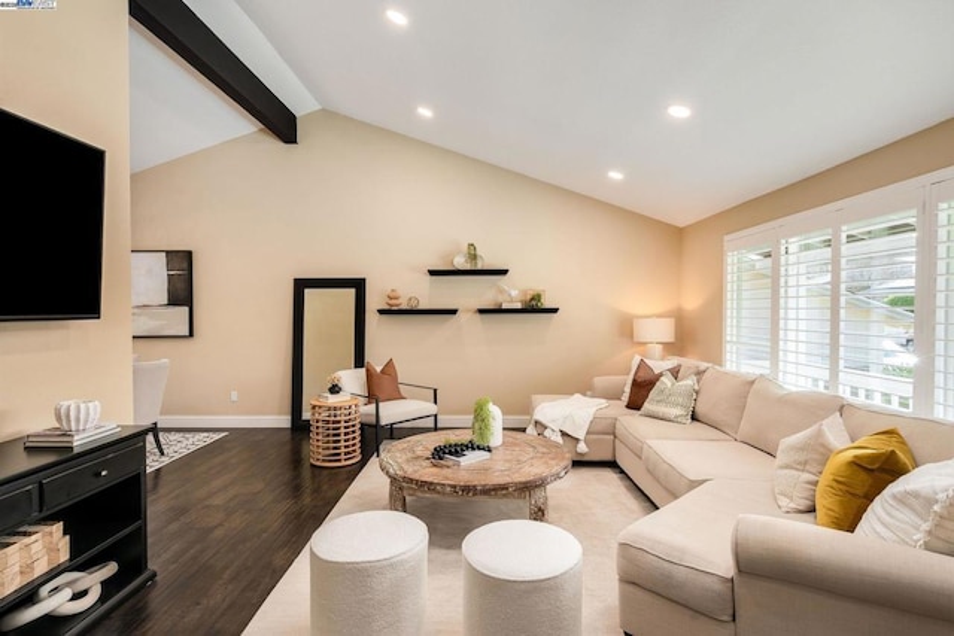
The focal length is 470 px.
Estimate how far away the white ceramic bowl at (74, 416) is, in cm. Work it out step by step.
Edge pixels: (54, 414), (100, 414)
Actual span ≈ 20.1 cm
Span in the image = 100 - 54 = 46 px
Depth = focal length * actual span / span in the image = 470 * 20.1 / 46 = 205.4 cm
